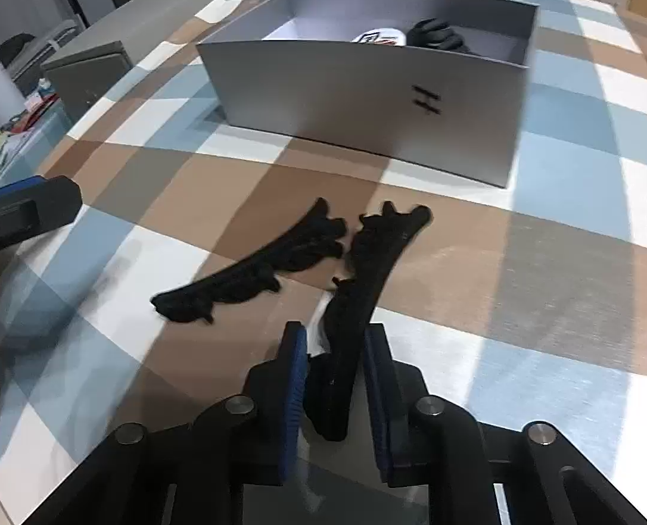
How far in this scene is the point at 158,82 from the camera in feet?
1.05

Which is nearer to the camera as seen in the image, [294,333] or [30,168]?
[294,333]

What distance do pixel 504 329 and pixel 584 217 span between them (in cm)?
7.2

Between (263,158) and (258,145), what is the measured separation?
1.5 centimetres

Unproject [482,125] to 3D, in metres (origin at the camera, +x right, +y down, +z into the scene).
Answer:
(0.069, -0.059, 0.141)

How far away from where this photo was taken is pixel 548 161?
16.0cm

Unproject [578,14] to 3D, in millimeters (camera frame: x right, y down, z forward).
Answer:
(282, -270, 262)

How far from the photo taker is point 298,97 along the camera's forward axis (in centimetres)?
17.9

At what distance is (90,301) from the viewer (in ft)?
0.57

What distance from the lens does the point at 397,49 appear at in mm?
130

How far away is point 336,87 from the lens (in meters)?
0.16

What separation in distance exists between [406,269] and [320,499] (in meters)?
0.09

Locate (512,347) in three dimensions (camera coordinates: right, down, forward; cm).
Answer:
(6.8, 3.2, 11.8)

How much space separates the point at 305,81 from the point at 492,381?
158 millimetres

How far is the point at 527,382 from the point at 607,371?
0.113ft

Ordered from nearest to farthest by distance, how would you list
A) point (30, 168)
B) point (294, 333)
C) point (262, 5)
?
point (294, 333), point (262, 5), point (30, 168)

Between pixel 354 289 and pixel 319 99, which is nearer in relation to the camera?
pixel 354 289

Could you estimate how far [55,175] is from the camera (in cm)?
26.9

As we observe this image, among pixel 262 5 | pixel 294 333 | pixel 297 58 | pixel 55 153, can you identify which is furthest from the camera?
pixel 55 153

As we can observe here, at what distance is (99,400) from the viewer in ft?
0.46

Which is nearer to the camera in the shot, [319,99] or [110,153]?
[319,99]

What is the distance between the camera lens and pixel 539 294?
0.13m

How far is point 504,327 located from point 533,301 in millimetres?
17
